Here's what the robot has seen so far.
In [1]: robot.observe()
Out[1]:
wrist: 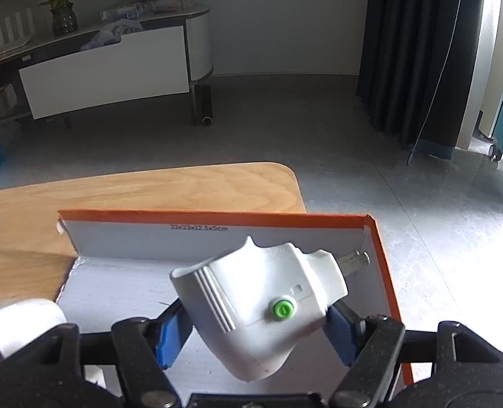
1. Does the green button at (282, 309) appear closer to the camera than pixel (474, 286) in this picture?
yes
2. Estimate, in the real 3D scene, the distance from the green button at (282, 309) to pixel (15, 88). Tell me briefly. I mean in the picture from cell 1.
Best guess: 1.692 meters.
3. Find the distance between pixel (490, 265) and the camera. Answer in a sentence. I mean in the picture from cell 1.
The depth is 0.682 meters.
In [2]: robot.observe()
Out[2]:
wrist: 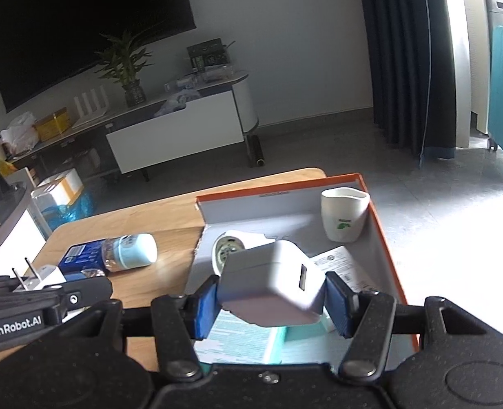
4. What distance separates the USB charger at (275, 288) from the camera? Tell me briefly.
Estimated at 0.103 meters.
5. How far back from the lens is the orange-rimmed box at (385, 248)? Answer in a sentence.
I'd estimate 0.256 meters.
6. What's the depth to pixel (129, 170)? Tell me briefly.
Looks like 1.319 meters.
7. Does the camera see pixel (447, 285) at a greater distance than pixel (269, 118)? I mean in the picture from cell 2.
no
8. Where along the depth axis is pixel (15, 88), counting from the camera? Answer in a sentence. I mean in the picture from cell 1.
I'd estimate 1.213 meters.
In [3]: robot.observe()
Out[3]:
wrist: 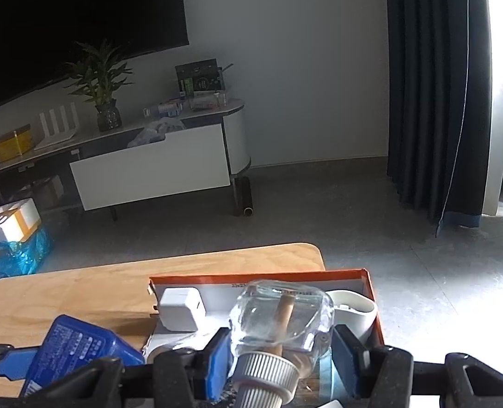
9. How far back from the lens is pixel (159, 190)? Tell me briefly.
About 1.229 meters from the camera.
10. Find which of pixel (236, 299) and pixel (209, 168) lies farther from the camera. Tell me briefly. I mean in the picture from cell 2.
Looks like pixel (209, 168).
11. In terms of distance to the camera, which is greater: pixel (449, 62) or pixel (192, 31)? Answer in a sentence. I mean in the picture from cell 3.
Pixel (192, 31) is further.
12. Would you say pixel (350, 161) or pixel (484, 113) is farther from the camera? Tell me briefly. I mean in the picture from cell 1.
Farther: pixel (484, 113)
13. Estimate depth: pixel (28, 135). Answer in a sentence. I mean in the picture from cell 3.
That's 1.460 meters.
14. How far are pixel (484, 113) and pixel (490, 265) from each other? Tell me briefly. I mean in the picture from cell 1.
Best guess: 0.866 meters.
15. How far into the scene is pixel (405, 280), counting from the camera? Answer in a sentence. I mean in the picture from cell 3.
It's roughly 0.903 meters from the lens.
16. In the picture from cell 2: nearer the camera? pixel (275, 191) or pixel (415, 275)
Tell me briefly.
Closer: pixel (275, 191)
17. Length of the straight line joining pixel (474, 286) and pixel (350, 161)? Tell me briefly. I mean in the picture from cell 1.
Approximately 0.543 meters.
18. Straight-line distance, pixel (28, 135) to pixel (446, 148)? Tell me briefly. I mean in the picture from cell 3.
1.841 meters or so.
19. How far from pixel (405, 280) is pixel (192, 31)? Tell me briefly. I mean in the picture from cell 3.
1.301 meters or so.
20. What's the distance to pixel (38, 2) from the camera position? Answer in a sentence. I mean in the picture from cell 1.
The camera is 1.023 meters from pixel (38, 2).
